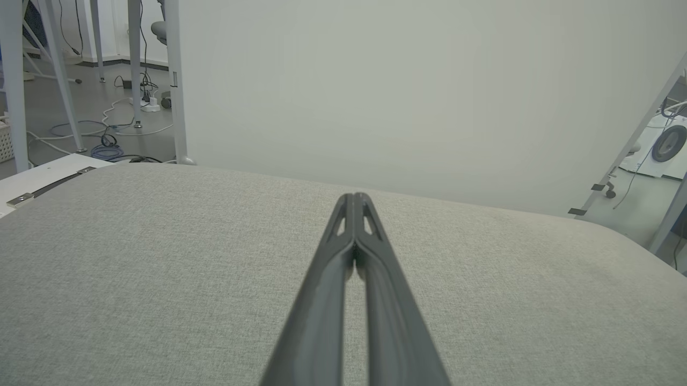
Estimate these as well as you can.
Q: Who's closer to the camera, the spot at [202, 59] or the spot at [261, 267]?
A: spot at [261, 267]
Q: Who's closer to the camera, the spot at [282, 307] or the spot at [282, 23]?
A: spot at [282, 307]
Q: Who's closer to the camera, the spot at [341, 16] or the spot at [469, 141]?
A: spot at [341, 16]
